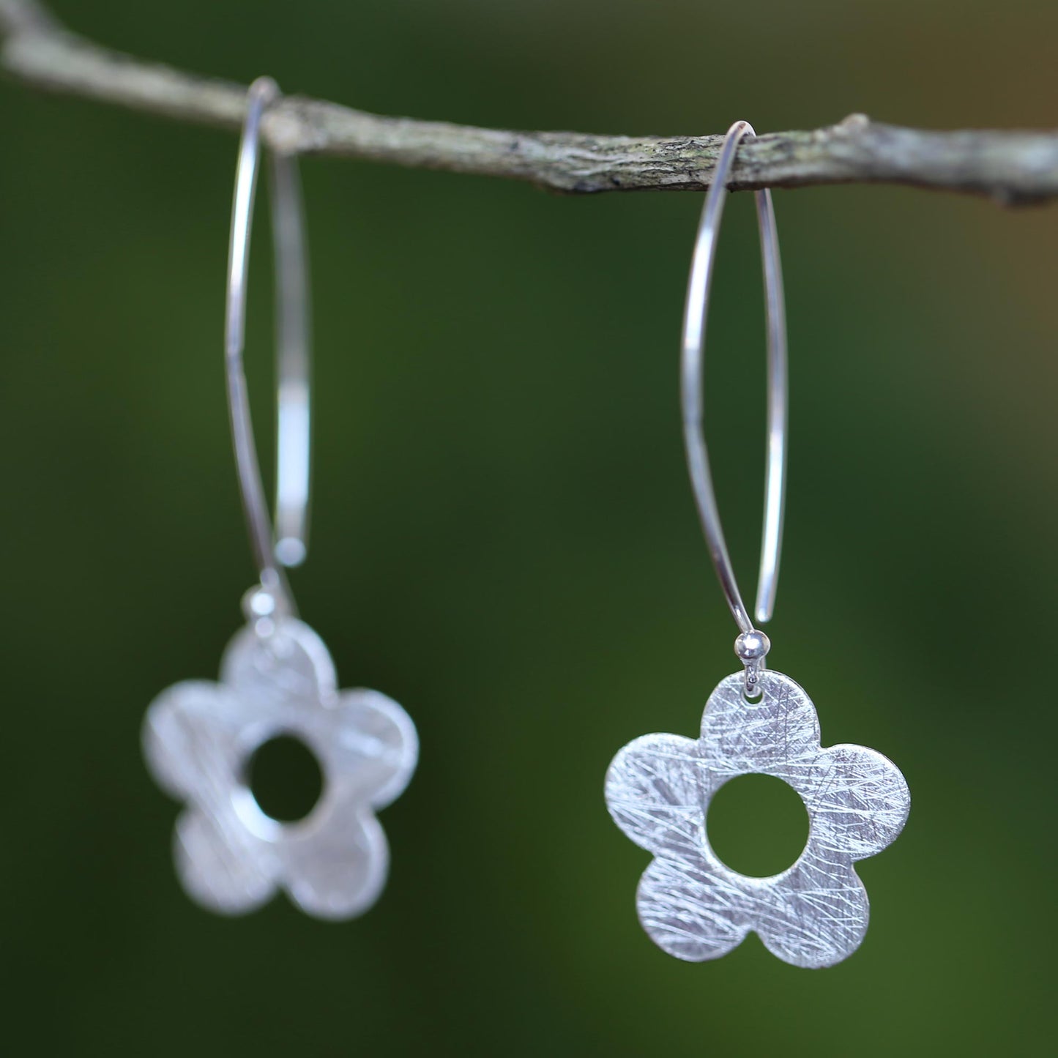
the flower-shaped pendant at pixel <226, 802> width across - 20 millimeters
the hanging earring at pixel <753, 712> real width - 17 millimeters
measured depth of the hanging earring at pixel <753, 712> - 115 millimeters
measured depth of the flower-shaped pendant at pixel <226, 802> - 138 millimeters
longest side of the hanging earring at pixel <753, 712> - 49 millimeters
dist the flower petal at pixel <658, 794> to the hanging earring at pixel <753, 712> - 8 millimeters
